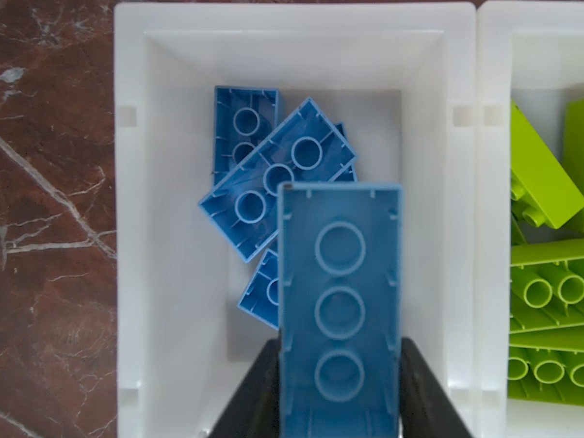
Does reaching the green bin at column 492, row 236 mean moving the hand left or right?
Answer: right
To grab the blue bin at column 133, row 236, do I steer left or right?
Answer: left
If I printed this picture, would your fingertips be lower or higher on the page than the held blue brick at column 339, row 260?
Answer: lower
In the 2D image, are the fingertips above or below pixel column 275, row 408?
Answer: above
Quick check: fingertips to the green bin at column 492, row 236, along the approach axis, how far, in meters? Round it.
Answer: 0.03 m
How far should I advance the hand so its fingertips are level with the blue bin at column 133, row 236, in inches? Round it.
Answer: 1 in
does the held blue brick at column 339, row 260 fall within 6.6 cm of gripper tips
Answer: yep
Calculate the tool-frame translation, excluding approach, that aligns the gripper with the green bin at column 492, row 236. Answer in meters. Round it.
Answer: right by 0.05 m; up by 0.02 m
